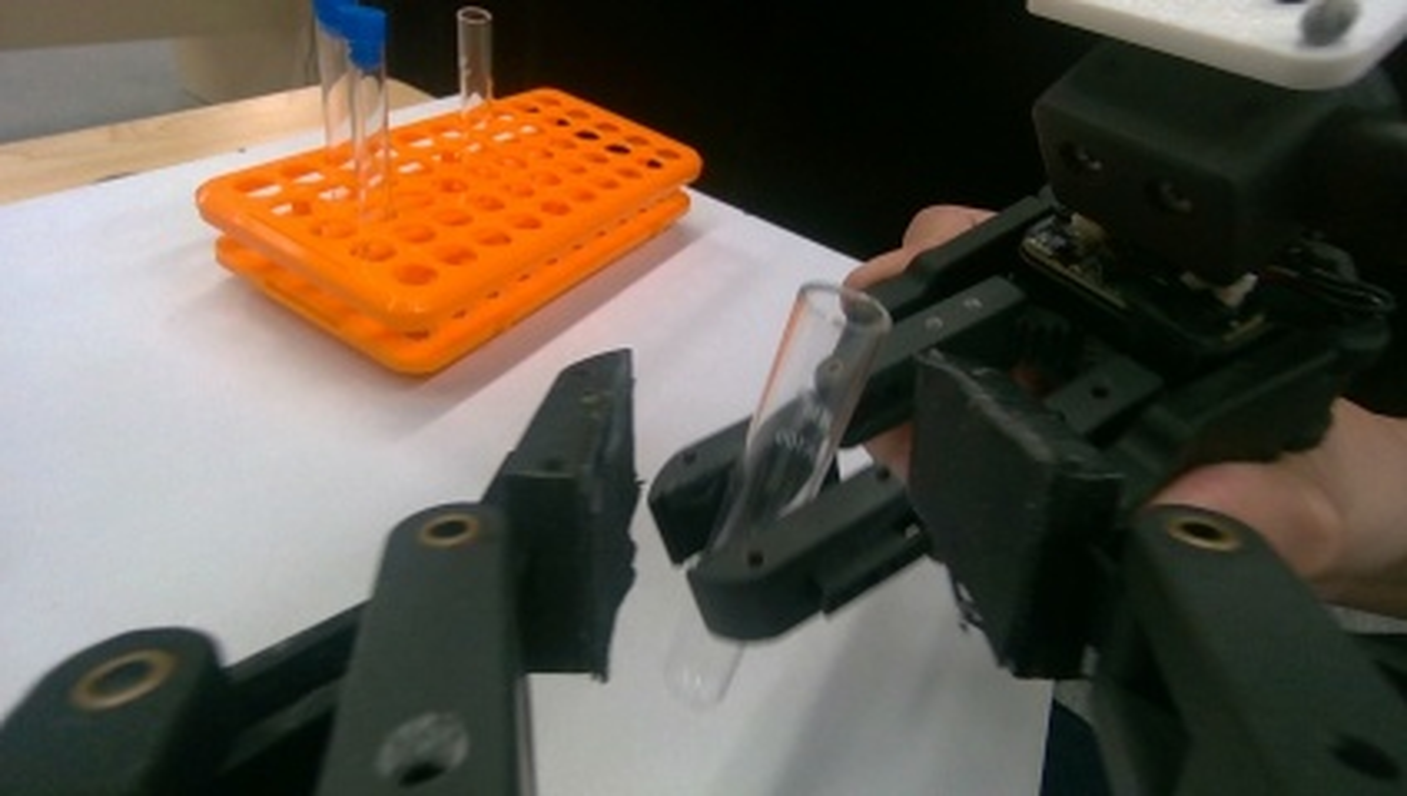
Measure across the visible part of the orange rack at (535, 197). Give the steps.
Actual span ≈ 23.7 cm
Edges: (262, 291), (697, 171)
Span in pixels = sqrt((697 - 262)^2 + (291 - 171)^2) = 451 px
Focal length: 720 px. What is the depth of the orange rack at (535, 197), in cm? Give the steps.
Distance from the camera = focal length * actual span / span in pixels = 720 * 23.7 / 451 = 37.8 cm
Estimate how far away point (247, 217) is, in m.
0.29
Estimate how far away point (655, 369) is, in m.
0.35
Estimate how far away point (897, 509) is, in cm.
12.5
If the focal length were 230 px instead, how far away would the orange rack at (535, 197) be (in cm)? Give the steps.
Distance from the camera = focal length * actual span / span in pixels = 230 * 23.7 / 451 = 12.1 cm
